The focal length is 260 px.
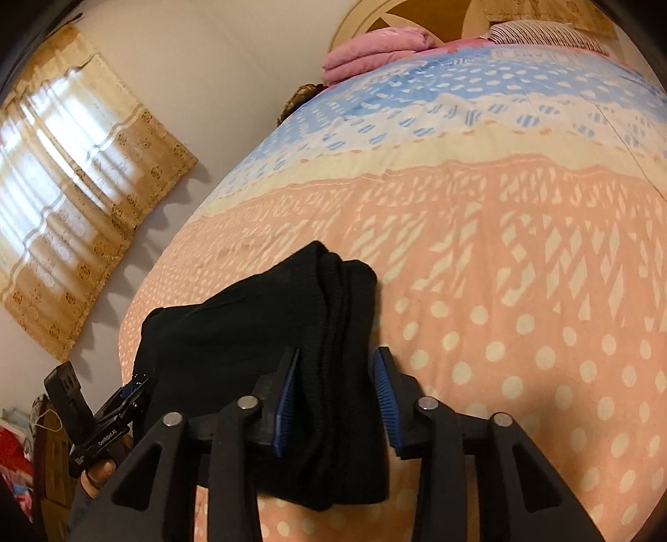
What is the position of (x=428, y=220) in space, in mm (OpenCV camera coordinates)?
(62, -44, 159)

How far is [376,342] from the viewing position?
12.5 cm

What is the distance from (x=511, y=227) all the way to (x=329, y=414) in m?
0.14

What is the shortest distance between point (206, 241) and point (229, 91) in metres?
1.79

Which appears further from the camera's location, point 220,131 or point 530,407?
point 220,131

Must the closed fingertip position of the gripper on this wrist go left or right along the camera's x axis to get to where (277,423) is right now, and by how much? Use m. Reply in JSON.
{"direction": "left", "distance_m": 0.019}

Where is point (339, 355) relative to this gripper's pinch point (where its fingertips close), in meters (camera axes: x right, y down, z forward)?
(0.001, -0.004, -0.010)

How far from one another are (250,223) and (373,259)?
0.22 m

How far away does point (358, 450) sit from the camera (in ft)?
0.30

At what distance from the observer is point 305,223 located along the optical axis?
0.803ft

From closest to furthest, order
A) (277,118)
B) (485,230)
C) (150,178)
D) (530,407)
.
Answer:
1. (530,407)
2. (485,230)
3. (150,178)
4. (277,118)

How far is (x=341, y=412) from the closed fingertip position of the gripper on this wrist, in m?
0.03

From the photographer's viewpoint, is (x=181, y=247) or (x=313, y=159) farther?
(x=181, y=247)

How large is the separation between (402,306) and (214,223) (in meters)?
0.42

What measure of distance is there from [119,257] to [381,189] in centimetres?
147.9

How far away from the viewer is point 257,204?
0.35 meters

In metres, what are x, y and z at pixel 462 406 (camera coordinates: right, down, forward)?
(0.049, 0.047, 0.083)

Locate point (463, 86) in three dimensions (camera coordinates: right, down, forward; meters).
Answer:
(0.213, -0.333, 0.288)

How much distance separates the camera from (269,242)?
26.3cm

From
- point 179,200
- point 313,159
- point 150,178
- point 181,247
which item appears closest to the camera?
point 313,159

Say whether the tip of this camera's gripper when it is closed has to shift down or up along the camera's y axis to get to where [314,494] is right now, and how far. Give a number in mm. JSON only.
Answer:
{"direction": "down", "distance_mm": 56}

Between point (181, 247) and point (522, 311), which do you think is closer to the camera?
point (522, 311)

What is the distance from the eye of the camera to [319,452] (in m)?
0.09

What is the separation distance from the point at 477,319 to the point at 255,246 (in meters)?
0.24

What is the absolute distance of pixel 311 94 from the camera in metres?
1.31

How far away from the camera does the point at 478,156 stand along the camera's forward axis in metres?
0.17

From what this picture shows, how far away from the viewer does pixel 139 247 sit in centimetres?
117.7
